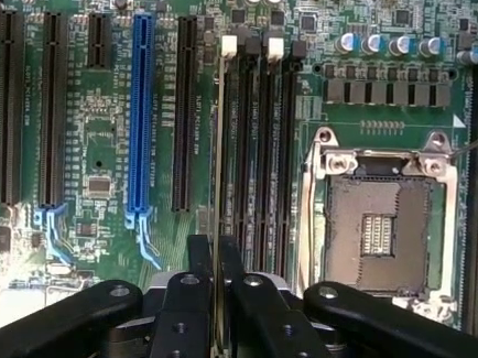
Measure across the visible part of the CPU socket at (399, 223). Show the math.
Physical size ≈ 7.8 cm
Endpoints: (299, 220), (455, 226)
Size in pixels = √((455 - 299)² + (226 - 220)²) = 156 px
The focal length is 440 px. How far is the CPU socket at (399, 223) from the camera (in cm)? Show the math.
Depth = focal length × physical size / size in pixels = 440 × 7.8 / 156 = 22.0 cm
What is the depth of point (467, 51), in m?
0.206
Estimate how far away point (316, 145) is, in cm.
20.7
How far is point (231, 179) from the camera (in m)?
0.207
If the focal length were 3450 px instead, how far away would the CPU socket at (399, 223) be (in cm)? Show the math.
Depth = focal length × physical size / size in pixels = 3450 × 7.8 / 156 = 172.5 cm
